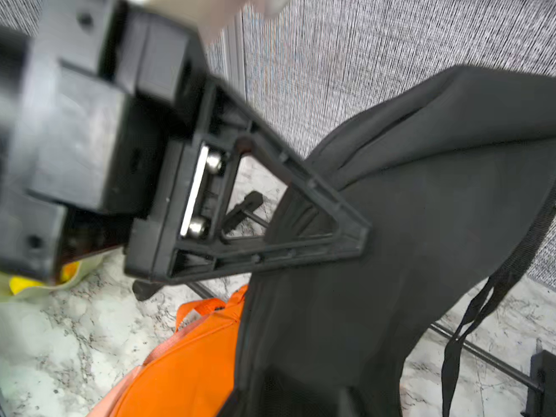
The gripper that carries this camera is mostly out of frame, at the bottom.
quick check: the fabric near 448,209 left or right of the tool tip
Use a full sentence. The side of the gripper that the fabric near 448,209 is on is the right.
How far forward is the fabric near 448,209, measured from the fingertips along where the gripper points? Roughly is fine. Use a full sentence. Moving straight along its axis, the tool tip reaches the level of the fabric near 448,209 after 2 in.
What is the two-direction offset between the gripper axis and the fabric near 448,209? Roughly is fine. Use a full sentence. In the gripper's frame, pointing the fingers straight at the fabric near 448,209 calls for a shift of 2 in to the right and 2 in up.
